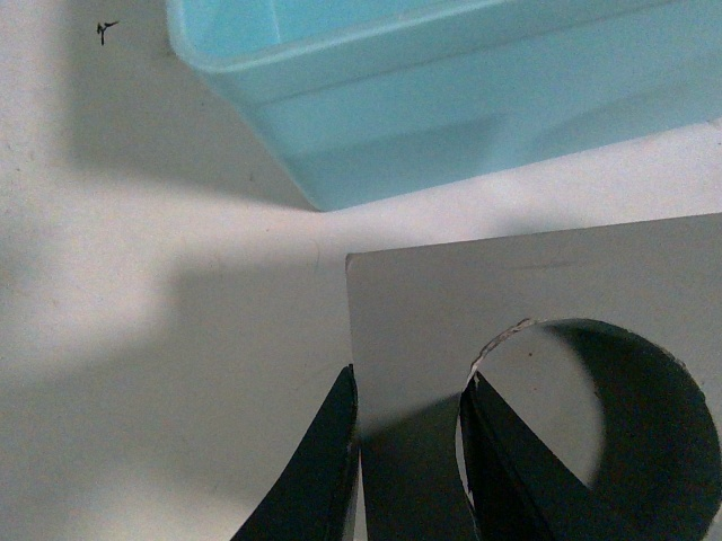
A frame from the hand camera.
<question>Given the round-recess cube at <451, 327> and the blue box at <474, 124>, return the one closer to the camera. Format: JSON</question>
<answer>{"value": "round-recess cube"}</answer>
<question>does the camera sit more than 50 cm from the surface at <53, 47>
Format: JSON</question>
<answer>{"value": false}</answer>
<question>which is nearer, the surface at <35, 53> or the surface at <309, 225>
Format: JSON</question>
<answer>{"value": "surface at <309, 225>"}</answer>
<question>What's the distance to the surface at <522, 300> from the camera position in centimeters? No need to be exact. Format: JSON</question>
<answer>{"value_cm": 9}</answer>
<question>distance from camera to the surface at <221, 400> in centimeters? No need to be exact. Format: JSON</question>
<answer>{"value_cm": 18}</answer>
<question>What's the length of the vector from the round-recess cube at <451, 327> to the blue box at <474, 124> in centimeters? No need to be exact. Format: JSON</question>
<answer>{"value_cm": 8}</answer>
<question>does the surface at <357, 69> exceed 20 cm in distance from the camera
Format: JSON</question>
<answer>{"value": false}</answer>
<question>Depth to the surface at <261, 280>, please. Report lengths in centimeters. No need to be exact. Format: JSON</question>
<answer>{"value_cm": 19}</answer>
